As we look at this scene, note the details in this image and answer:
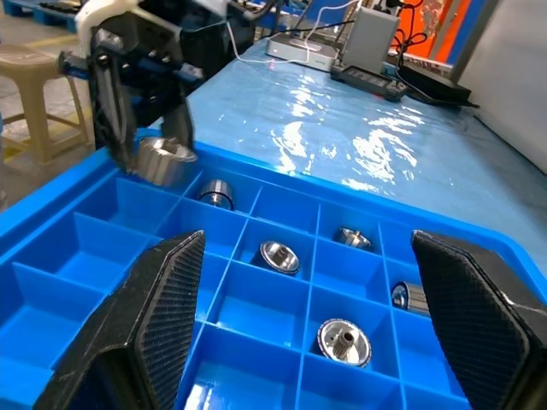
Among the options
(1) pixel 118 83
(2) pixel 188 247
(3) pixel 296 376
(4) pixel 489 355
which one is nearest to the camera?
(4) pixel 489 355

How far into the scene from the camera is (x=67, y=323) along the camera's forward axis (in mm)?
180

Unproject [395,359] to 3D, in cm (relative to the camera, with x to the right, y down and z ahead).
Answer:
(7.0, 8.5, 18.1)

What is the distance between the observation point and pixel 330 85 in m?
0.83

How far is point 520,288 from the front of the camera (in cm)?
6.6

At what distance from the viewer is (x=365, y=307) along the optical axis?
208mm

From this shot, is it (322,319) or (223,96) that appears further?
(223,96)

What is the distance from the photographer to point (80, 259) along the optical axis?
222 mm

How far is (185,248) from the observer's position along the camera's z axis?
86mm

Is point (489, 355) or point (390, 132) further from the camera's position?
point (390, 132)

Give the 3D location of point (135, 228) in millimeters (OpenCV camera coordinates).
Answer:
(-100, 19, 255)

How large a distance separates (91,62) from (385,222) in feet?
0.81

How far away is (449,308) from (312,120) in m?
0.54

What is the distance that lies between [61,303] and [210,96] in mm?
460

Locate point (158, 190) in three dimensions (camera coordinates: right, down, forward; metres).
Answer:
(-0.081, -0.010, 0.251)

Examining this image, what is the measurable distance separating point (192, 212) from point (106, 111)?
9.0 centimetres

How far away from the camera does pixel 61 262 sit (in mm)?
213

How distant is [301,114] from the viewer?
60.0 cm

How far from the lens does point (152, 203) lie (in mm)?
255

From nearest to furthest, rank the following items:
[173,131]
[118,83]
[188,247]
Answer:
[188,247]
[118,83]
[173,131]

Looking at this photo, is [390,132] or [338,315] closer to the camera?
[338,315]

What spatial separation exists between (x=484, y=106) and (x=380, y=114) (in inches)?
15.30

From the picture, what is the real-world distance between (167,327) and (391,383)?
142mm
